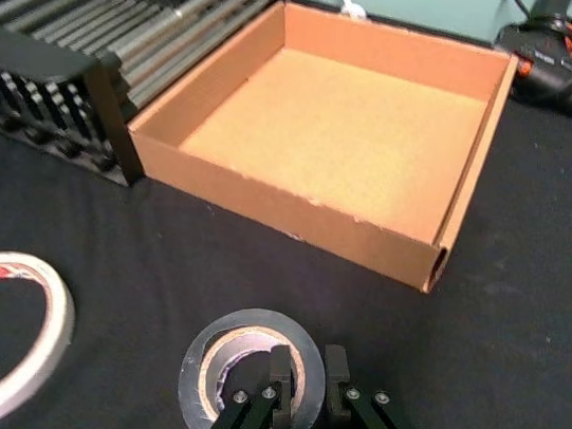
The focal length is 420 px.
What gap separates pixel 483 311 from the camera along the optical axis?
0.214 metres

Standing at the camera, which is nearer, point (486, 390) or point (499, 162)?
point (486, 390)

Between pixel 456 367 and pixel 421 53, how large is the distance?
25.1cm

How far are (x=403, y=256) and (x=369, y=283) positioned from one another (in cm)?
2.8

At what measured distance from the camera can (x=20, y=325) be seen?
0.704ft

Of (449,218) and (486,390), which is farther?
(449,218)

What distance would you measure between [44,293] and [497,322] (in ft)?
0.793

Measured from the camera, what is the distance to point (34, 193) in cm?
27.8

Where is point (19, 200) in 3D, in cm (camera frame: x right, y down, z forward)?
(-17.5, -0.9, 27.5)

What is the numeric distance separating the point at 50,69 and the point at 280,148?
147 millimetres

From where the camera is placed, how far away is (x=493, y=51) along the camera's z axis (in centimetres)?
32.6

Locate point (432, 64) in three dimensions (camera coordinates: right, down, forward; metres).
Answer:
(0.120, -0.122, 0.340)

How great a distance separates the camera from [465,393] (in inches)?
7.35

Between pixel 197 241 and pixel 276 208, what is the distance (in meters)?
0.053

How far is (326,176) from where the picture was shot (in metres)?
0.281

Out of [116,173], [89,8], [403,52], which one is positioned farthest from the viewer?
[89,8]

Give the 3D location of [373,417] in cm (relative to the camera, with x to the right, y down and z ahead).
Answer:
(3.1, 7.2, 14.2)

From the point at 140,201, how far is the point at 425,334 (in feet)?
0.624

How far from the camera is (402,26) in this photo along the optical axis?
0.424 metres

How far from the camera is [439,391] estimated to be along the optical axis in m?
0.188

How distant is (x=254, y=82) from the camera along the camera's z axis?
35.6 cm

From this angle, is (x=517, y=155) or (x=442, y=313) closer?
(x=442, y=313)

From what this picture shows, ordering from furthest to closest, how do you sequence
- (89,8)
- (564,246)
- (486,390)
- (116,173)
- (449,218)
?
1. (89,8)
2. (116,173)
3. (564,246)
4. (449,218)
5. (486,390)
